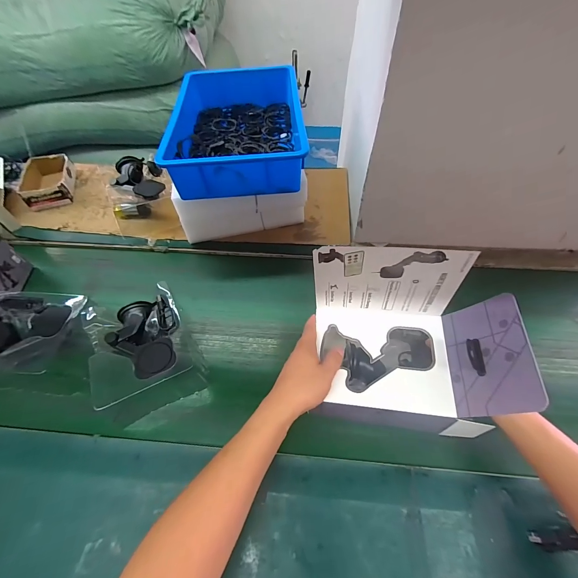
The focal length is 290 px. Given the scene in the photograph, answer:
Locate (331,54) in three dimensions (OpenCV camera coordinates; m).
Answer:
(0.292, -1.612, 2.010)

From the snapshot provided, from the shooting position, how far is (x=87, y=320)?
501 millimetres

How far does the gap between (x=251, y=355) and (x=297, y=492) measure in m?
0.222

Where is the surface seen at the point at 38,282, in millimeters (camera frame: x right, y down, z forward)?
(-584, -15, 682)

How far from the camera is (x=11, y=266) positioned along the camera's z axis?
625 millimetres

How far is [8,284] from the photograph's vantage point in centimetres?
61.3

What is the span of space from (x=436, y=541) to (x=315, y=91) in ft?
8.350

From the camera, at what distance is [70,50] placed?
1.197 m

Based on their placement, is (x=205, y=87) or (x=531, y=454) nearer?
(x=531, y=454)

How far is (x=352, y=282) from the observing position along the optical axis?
16.74 inches

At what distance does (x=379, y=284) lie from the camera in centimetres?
41.8

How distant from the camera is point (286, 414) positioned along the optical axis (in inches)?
14.14

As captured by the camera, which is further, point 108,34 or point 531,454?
point 108,34

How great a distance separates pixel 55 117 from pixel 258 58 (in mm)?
1470

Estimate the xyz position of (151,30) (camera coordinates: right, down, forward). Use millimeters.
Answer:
(-531, -996, 1126)

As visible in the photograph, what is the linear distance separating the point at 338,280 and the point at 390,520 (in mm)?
326

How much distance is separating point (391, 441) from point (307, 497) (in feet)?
0.487

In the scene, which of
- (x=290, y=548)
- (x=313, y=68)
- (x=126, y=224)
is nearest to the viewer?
(x=290, y=548)

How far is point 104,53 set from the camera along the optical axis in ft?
3.959

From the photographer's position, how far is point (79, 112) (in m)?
1.445

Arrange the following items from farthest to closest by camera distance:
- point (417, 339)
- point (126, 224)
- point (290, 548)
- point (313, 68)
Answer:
1. point (313, 68)
2. point (126, 224)
3. point (417, 339)
4. point (290, 548)

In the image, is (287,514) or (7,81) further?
(7,81)

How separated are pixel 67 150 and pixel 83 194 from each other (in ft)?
3.596
